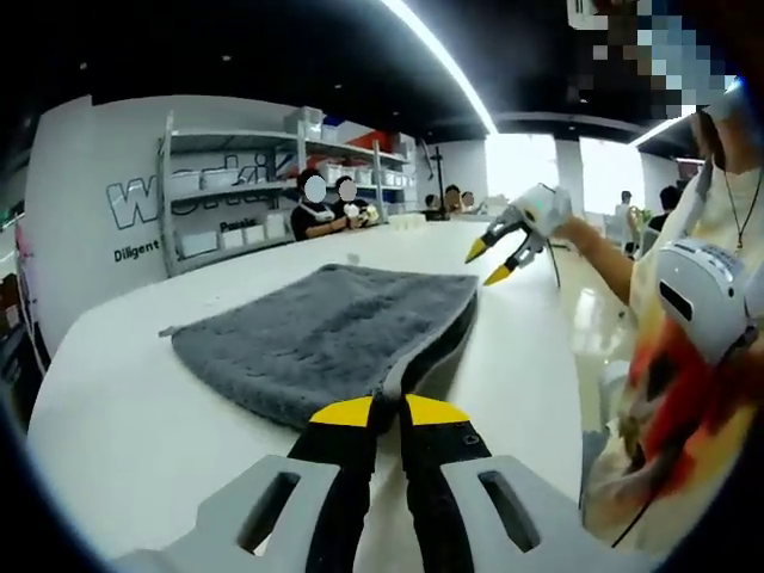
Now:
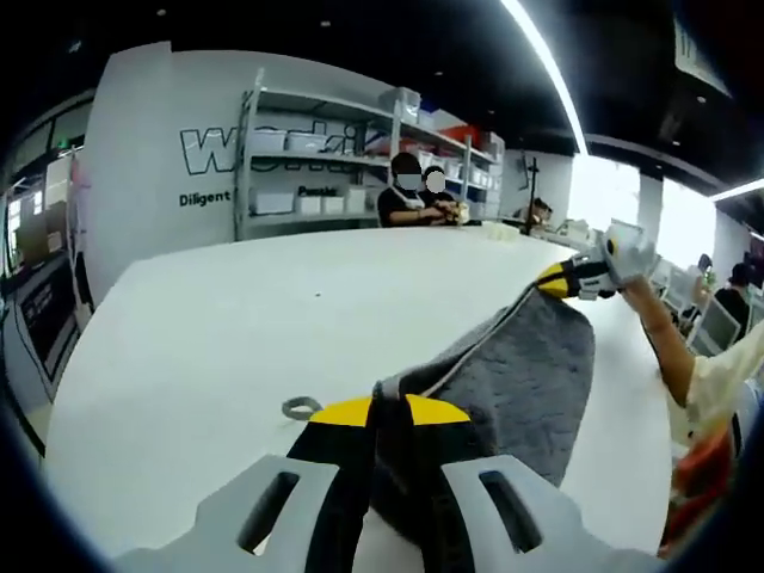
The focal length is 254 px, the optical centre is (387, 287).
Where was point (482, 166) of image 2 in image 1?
[395, 167]
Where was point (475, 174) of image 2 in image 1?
[389, 177]
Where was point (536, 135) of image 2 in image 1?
[444, 126]
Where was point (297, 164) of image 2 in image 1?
[215, 201]
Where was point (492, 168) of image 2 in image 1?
[405, 168]
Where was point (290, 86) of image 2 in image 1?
[200, 125]
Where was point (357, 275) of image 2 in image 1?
[254, 279]
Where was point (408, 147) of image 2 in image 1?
[318, 164]
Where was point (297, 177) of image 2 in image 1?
[217, 214]
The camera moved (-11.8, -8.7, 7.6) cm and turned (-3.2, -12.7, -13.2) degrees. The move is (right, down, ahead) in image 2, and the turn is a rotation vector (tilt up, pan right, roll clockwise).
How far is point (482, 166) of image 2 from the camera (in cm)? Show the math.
Match in image 1: (395, 167)
Lens distortion: too large to triangulate
Estimated depth: about 442.6 cm
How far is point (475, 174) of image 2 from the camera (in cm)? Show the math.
Match in image 1: (389, 177)
Lens distortion: too large to triangulate
Estimated depth: about 362.0 cm
